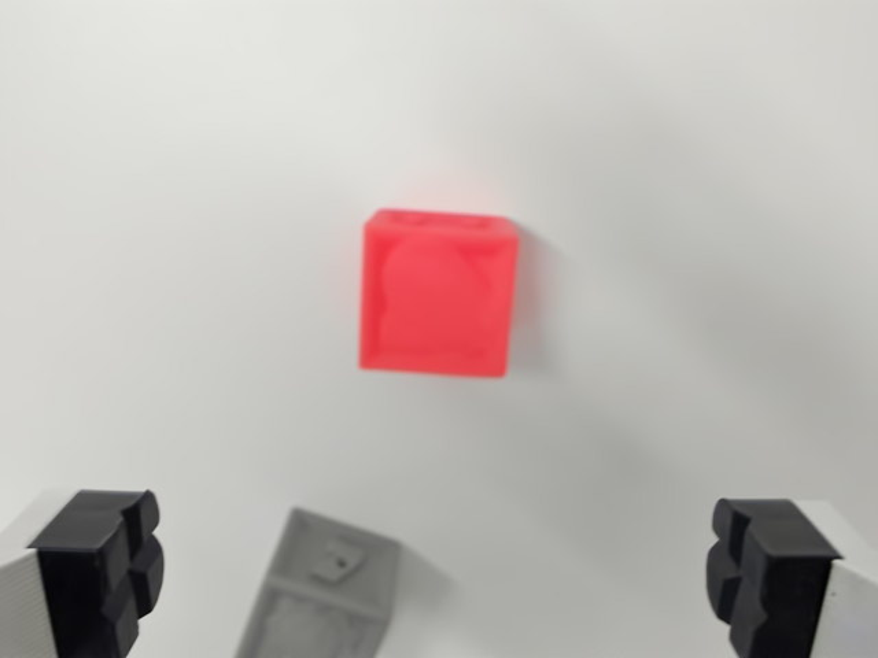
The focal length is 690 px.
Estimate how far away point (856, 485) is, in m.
0.324
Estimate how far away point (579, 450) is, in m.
0.318
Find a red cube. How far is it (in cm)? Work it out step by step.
Location: (436, 267)
Opposite edges: (364, 288), (512, 297)
Apparent size = sqrt((512 - 364)^2 + (297 - 288)^2) = 148 px
Real size: about 5.2 cm
Depth = focal length * real size / apparent size = 690 * 5.2 / 148 = 24.2 cm
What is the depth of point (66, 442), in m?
0.316
